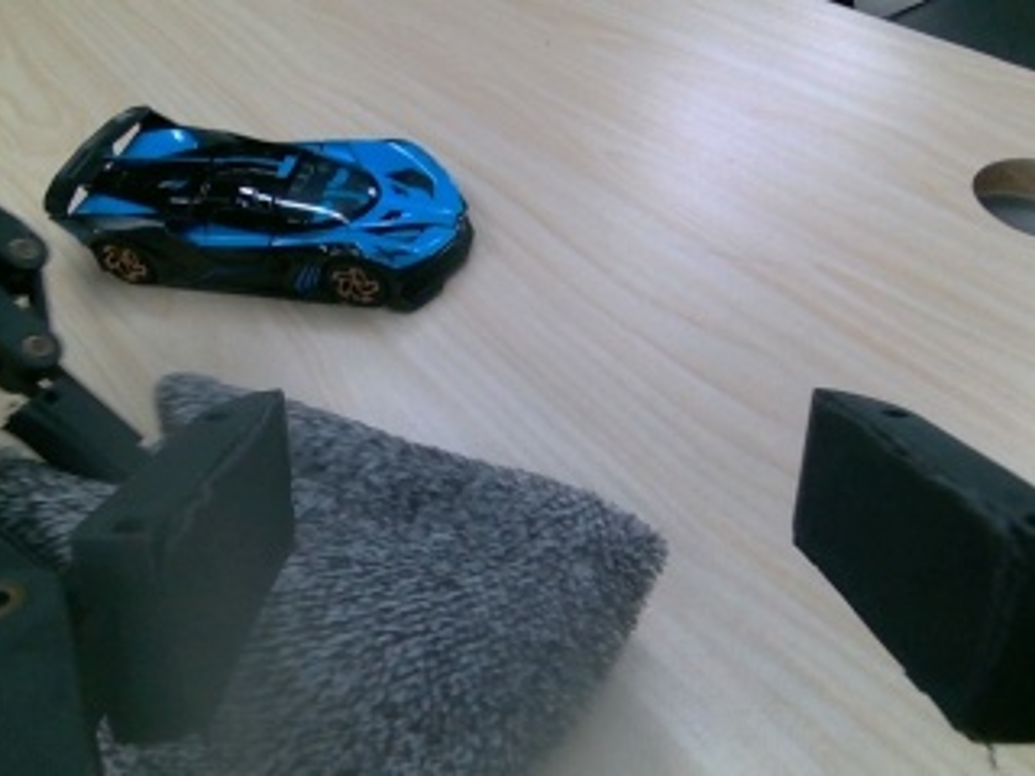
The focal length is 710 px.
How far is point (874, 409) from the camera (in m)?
0.086
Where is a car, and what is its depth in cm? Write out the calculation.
Position in the image: (202, 208)
Endpoints: (50, 186), (469, 228)
Size in the image = √((469 - 50)² + (228 - 186)²) = 421 px
Real size ≈ 15.5 cm
Depth = focal length · real size / size in the image = 710 · 15.5 / 421 = 26.1 cm
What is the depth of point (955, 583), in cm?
6.8
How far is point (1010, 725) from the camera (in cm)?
6.6
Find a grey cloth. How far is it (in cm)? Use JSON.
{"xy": [447, 619], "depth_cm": 15.3}
